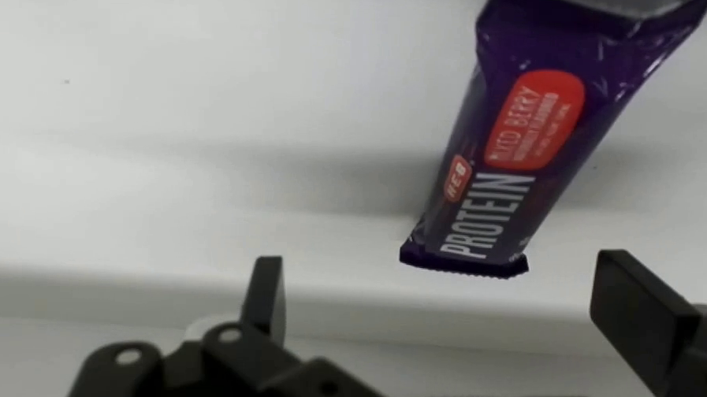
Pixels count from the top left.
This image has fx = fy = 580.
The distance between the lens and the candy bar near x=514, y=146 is 16.1 centimeters.
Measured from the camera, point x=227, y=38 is 14.9 centimeters away.
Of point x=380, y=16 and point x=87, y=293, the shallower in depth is point x=380, y=16.
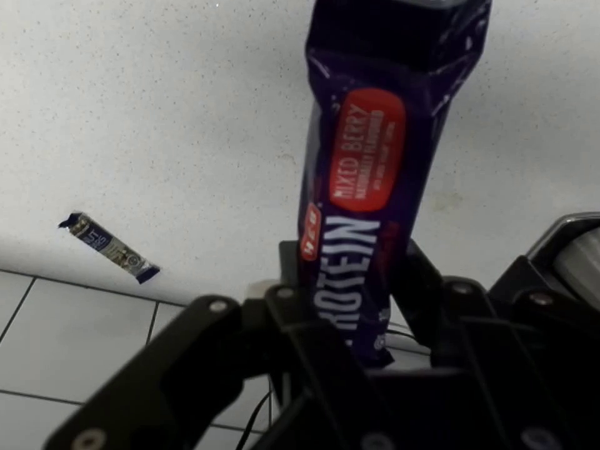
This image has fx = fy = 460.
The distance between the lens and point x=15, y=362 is 60.6 centimeters.
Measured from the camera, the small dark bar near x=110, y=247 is 67.7 centimeters away.
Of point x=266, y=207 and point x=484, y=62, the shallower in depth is point x=484, y=62.
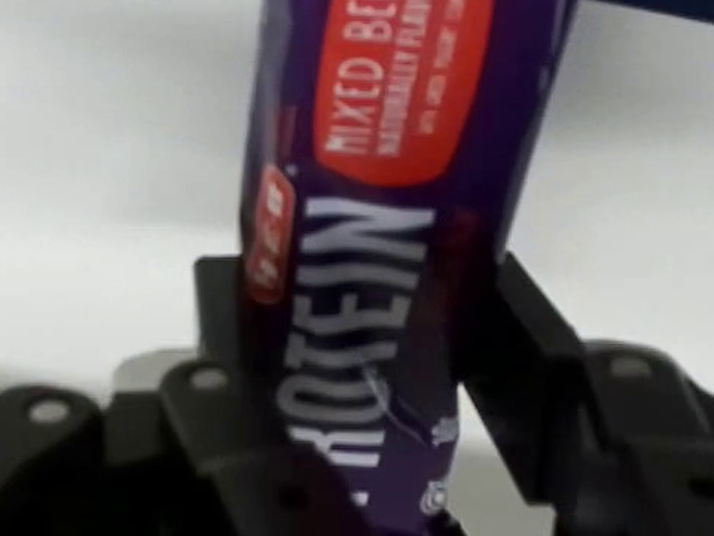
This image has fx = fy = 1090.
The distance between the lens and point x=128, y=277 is 30.1 centimeters.
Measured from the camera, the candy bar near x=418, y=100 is 12.8 centimeters away.
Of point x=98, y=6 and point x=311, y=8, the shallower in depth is point x=311, y=8.
